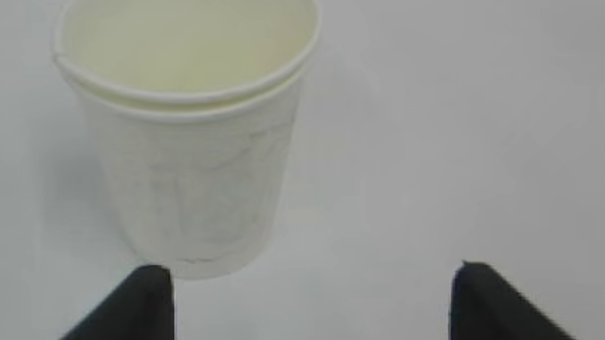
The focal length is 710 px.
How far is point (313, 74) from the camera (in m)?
0.323
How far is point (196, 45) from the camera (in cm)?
23.4
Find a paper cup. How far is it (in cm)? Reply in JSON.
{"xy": [192, 154], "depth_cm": 18.6}
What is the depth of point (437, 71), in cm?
33.0
